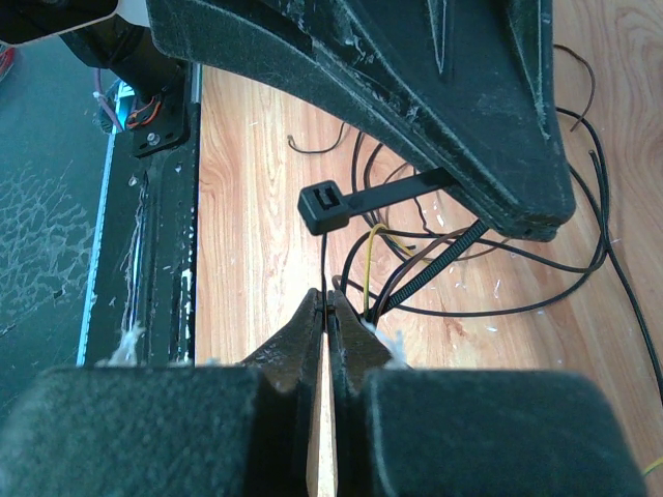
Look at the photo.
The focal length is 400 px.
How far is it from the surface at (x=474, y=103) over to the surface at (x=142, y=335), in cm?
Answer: approx. 36 cm
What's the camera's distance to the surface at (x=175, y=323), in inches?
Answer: approx. 14 in
